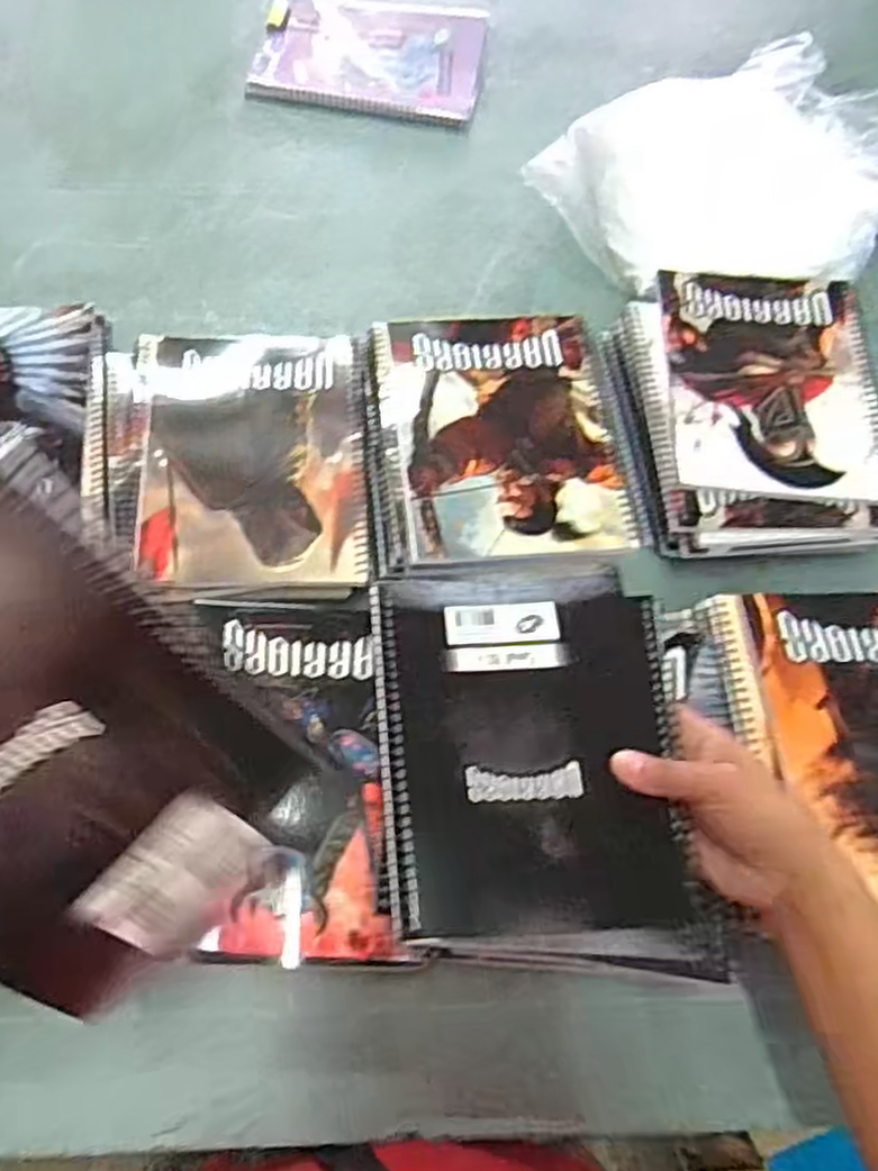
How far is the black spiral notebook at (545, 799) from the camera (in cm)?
44.9
